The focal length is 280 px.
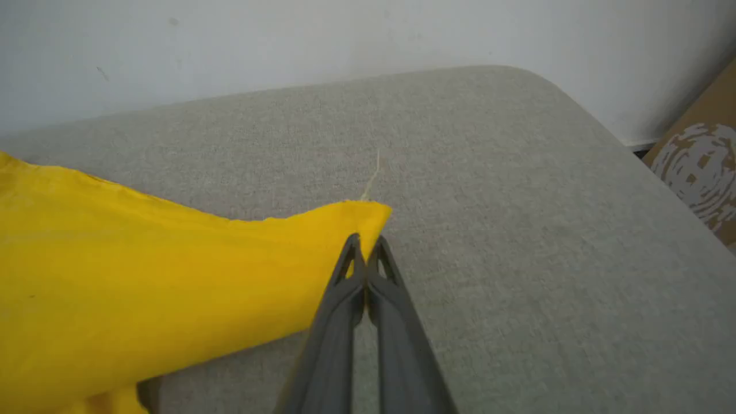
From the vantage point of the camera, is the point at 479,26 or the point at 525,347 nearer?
the point at 525,347

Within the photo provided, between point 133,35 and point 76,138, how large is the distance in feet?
0.576

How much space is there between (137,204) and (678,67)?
82.3cm

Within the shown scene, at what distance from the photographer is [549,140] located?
24.1cm

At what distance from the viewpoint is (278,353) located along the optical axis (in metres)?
0.134

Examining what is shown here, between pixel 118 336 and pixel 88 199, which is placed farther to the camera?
pixel 88 199

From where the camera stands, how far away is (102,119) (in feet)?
0.916

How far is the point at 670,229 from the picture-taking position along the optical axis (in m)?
0.186

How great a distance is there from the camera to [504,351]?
13.6cm

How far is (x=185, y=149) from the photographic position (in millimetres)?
231

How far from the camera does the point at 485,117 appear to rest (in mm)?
261

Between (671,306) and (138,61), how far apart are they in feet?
1.896

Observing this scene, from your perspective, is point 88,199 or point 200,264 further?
point 88,199

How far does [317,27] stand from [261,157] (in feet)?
0.811

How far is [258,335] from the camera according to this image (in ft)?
0.439

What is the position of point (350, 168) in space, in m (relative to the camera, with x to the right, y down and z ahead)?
(-0.012, -0.027, 0.212)

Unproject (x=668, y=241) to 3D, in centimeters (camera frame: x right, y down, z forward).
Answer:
(20.0, 2.4, 17.9)
